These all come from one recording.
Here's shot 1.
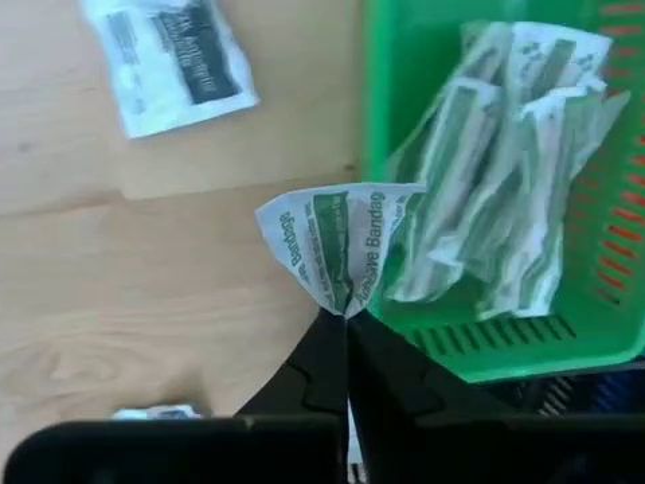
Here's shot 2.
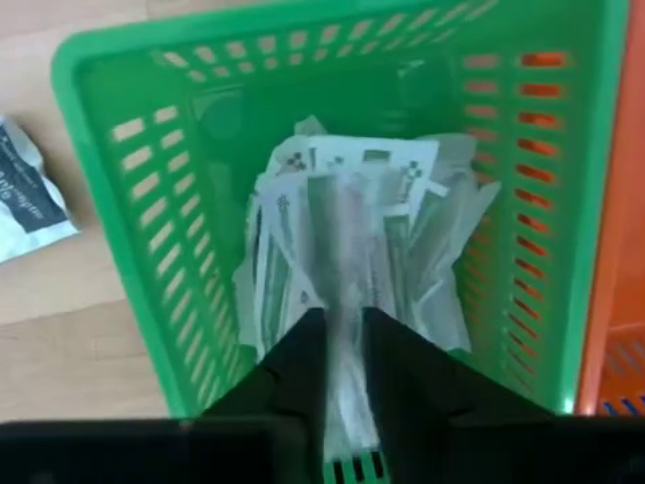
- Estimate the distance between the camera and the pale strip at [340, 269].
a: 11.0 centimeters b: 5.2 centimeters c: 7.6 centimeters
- a
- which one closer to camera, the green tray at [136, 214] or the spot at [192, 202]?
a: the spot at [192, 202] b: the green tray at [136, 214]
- b
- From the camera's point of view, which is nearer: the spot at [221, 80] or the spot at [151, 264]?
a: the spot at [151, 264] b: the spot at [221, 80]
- a
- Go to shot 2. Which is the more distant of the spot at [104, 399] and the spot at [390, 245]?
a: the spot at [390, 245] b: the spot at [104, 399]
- b
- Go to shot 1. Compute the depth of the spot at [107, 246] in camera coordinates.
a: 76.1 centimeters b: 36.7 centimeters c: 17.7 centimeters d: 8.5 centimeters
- c
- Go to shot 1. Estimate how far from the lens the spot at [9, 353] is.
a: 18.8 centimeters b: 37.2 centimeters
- a
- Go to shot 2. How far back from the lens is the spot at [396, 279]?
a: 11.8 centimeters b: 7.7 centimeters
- a
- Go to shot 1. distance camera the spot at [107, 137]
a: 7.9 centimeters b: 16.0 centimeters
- b
